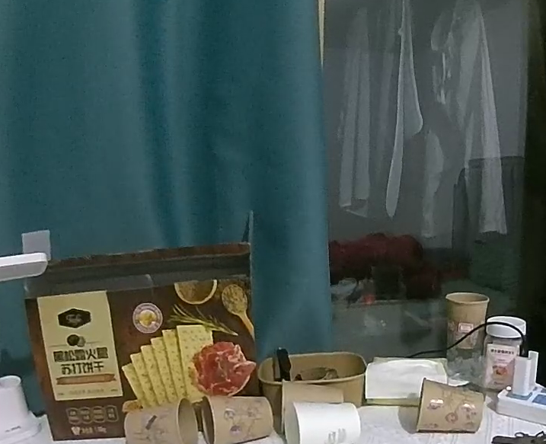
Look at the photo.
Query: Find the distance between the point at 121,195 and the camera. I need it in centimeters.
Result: 71.3 cm
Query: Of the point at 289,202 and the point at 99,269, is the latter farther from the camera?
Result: no
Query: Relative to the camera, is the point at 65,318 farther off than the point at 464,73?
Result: no
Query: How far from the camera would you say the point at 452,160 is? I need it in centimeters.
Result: 121.3 cm
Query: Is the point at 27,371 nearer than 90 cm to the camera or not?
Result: yes
